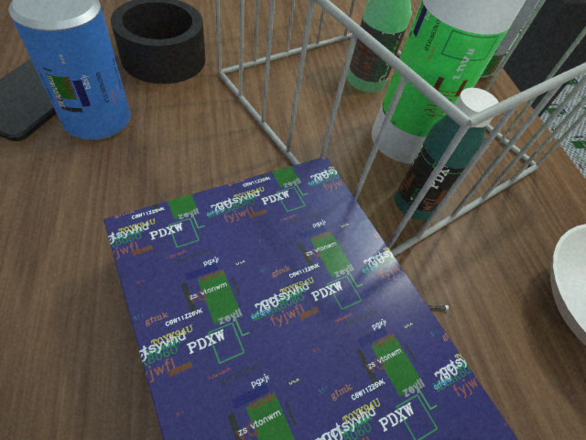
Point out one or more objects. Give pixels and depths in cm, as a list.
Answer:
- can [74,63]: 32.2 cm
- bottle [435,150]: 32.3 cm

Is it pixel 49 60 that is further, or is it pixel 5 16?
pixel 5 16

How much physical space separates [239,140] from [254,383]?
0.863 ft

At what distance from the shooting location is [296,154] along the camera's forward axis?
41.7cm

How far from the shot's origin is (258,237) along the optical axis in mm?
287

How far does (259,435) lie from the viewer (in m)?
0.216

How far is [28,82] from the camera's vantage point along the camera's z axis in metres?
0.417

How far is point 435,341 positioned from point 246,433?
132 millimetres

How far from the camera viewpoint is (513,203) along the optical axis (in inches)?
16.36

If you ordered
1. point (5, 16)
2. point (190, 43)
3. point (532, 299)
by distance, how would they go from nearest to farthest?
point (532, 299)
point (190, 43)
point (5, 16)

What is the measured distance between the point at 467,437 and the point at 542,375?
13.0 cm

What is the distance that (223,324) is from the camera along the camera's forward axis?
0.248 metres

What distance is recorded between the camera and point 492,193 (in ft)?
1.347

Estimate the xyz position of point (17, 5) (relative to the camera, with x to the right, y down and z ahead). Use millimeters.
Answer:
(-211, -164, 301)

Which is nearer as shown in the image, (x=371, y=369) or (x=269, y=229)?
(x=371, y=369)

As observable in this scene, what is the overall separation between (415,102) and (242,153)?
178mm

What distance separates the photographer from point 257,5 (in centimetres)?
43.2

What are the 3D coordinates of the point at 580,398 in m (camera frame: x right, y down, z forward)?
(0.226, 0.140, 0.307)
